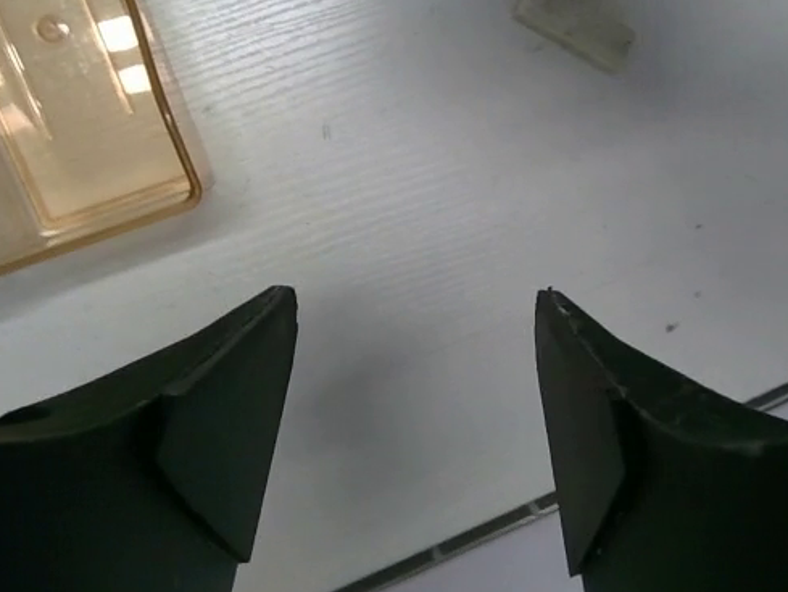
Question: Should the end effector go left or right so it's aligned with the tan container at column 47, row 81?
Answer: In the photo, the tan container at column 47, row 81 is found to the left of the gripper.

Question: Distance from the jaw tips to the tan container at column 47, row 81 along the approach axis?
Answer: Measured along the approach axis, the fingertips are short of the tan container at column 47, row 81 by 11.7 cm.

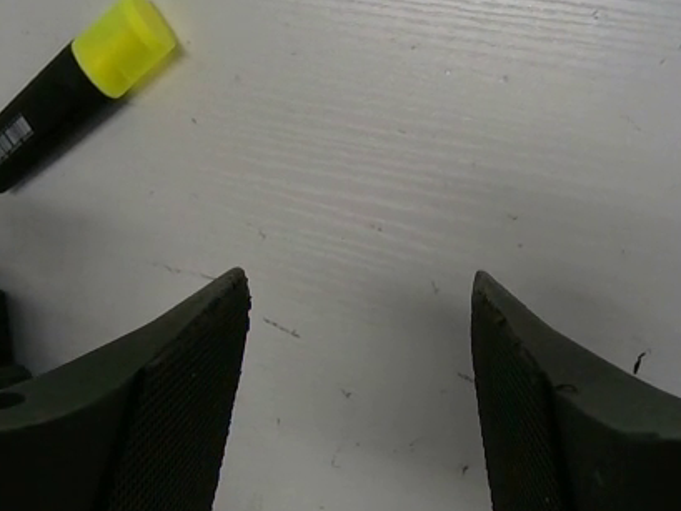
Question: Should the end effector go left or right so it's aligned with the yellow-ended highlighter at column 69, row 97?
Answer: In the photo, the yellow-ended highlighter at column 69, row 97 is found to the left of the gripper.

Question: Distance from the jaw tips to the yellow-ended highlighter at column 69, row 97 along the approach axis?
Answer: Measured along the approach axis, the fingertips are short of the yellow-ended highlighter at column 69, row 97 by 10.8 cm.

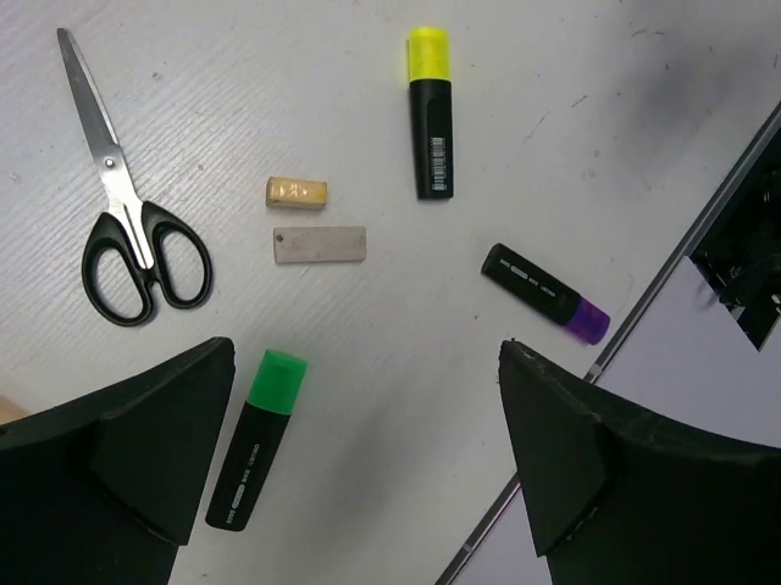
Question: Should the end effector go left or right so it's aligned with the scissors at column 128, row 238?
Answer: In the photo, the scissors at column 128, row 238 is found to the left of the gripper.

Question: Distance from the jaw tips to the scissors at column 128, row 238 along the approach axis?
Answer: Measured along the approach axis, the fingertips are short of the scissors at column 128, row 238 by 10.4 cm.

